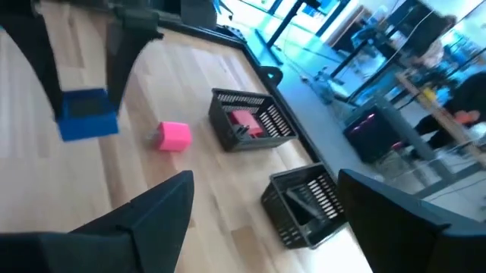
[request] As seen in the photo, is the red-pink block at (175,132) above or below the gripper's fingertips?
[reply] above
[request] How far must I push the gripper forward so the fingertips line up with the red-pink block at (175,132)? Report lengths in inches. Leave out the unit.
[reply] 9
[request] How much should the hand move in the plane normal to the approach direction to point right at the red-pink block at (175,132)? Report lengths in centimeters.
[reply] 11 to the left, 6 down
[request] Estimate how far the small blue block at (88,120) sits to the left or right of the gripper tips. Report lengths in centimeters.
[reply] 12 to the left
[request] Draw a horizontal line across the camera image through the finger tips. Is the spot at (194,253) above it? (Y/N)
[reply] N
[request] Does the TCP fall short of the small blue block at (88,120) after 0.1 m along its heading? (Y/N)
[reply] N
